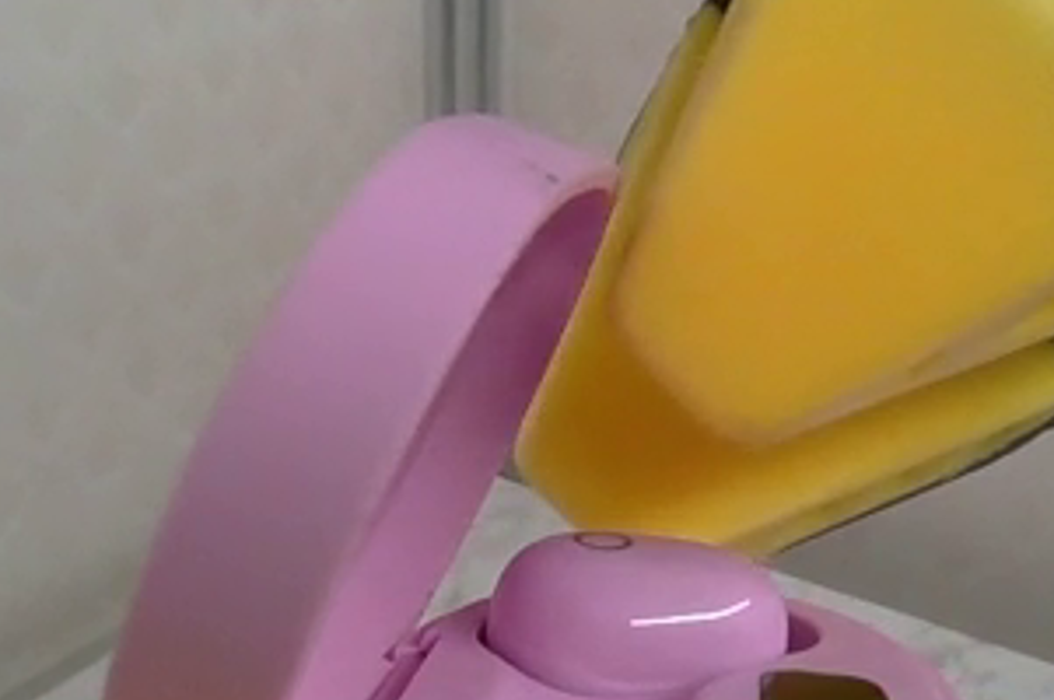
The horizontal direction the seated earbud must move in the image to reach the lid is left.
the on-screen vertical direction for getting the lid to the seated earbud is down
